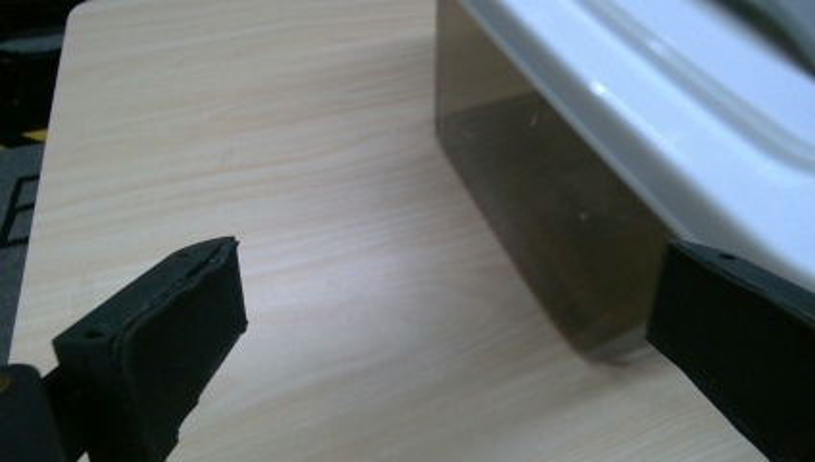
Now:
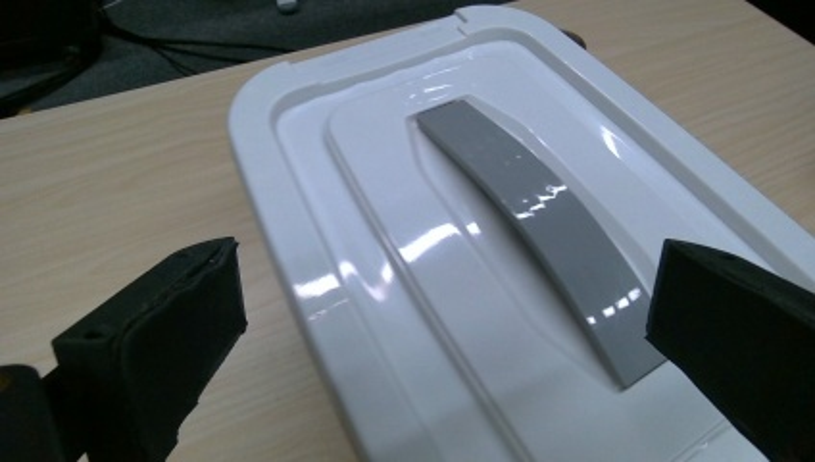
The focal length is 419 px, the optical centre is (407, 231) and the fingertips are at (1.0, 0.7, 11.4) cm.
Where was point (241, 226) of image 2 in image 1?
[356, 93]
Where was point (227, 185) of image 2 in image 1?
[348, 59]
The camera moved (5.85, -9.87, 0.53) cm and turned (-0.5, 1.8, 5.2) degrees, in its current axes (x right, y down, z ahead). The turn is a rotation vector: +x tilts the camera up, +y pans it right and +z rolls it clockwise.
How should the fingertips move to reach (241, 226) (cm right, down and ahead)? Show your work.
In image 1: (356, 93)
Lens distortion: small
Without the rotation = (356, 93) rotated by (0.5, -1.8, -5.2) degrees = (330, 94)
Shift in y = 94 − 226 = -132 px
Pixels from centre = 94 − 231 = -137 px
Depth = (focal length × move down − pixels from centre × move ahead) ÷ shift = (419 × (-9.87) − (-137) × 0.53) ÷ (-132) = (-4135.53 − (-72.61)) ÷ (-132) = -4062.92 ÷ (-132) = 30.8 cm
Right of the camera = (x − centre x) × depth ÷ focal length = (241 − 407) × 30.8 ÷ 419 = -12.2 cm
Down from the camera = (y − centre y) × depth ÷ focal length = (226 − 231) × 30.8 ÷ 419 = -0.4 cm
From the fingertips = (right, down, depth) − fingertips = (-12.2, -0.4, 30.8) − (1.0, 0.7, 11.4) = (-13.2, -1.1, 19.4) cm
Would closing now pinch that exact spot? no
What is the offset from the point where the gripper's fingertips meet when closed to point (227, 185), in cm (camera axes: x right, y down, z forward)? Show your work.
In image 1: (348, 59)
Lens distortion: small
Without the rotation = (348, 59) rotated by (0.5, -1.8, -5.2) degrees = (319, 60)
Shift in y = 60 − 185 = -125 px
Pixels from centre = 60 − 231 = -171 px
Depth = (focal length × move down − pixels from centre × move ahead) ÷ shift = (419 × (-9.87) − (-171) × 0.53) ÷ (-125) = (-4135.53 − (-90.63)) ÷ (-125) = -4044.9 ÷ (-125) = 32.4 cm
Right of the camera = (x − centre x) × depth ÷ focal length = (227 − 407) × 32.4 ÷ 419 = -13.9 cm
Down from the camera = (y − centre y) × depth ÷ focal length = (185 − 231) × 32.4 ÷ 419 = -3.6 cm
From the fingertips = (right, down, depth) − fingertips = (-13.9, -3.6, 32.4) − (1.0, 0.7, 11.4) = (-14.9, -4.3, 21.0) cm
Would closing now pinch that exact spot? no
